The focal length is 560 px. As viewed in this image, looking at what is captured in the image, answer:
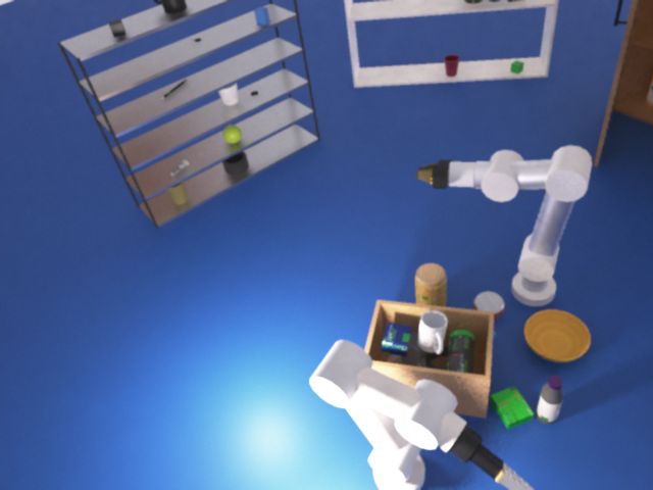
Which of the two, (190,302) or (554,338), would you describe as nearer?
(554,338)

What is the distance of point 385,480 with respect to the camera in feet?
4.168

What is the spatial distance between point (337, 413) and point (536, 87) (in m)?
1.759

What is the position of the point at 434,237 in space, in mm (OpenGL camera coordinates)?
(360, 25, -1862)

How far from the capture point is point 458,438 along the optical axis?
1.055m

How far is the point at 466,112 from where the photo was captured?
2.377 metres

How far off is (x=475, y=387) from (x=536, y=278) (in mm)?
407

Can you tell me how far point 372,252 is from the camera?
72.85 inches

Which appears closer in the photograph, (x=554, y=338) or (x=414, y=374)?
(x=414, y=374)

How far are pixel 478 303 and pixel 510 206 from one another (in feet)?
1.594

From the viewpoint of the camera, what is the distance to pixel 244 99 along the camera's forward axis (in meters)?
2.153

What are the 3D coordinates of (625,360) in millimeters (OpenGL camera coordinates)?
(779, -301, -1435)

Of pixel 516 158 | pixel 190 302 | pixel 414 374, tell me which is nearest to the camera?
pixel 414 374

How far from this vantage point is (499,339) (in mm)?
1538

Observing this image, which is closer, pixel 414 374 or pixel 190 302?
pixel 414 374

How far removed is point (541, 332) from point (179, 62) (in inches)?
54.97

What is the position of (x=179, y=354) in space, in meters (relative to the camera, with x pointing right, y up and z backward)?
(-0.433, -0.322, -1.659)

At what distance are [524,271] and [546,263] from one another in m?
0.067

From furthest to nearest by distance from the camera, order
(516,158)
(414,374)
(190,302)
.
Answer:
(190,302) > (516,158) > (414,374)

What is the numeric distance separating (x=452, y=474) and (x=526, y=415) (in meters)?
0.230

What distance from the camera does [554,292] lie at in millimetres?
1588

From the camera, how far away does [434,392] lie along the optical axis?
3.565 ft

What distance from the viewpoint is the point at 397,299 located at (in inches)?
66.59
